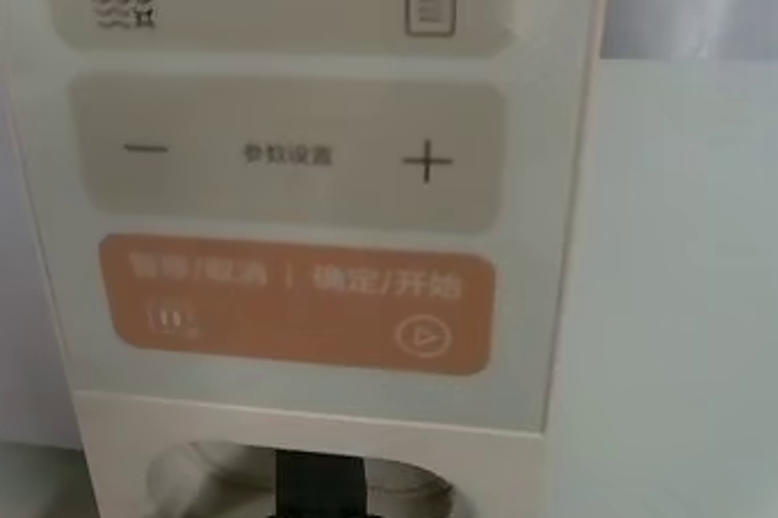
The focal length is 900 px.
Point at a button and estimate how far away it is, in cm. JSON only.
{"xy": [373, 154], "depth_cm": 11.9}
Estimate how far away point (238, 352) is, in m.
0.142
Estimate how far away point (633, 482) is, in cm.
20.9
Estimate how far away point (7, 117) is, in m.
0.127
